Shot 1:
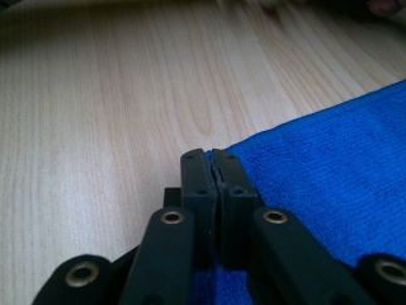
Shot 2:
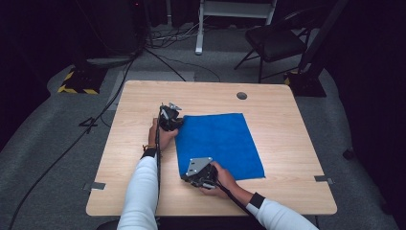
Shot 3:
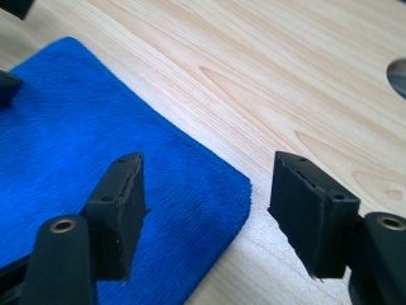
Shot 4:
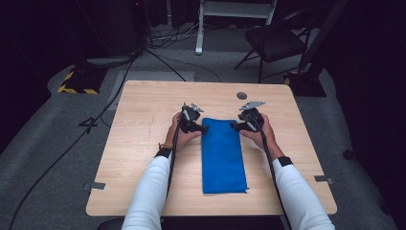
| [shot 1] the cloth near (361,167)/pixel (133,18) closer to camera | The cloth near (361,167) |
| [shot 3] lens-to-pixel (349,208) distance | 3 inches |
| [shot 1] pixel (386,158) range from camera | 5 inches |
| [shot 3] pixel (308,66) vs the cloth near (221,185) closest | The cloth near (221,185) |
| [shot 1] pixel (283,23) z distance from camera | 7 inches |
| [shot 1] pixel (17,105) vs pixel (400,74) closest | Pixel (17,105) |
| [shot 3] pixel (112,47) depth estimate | 7 inches |
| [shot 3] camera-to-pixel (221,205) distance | 6 inches |
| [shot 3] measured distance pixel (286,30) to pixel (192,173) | 6 inches |
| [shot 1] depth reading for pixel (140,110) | 5 inches |
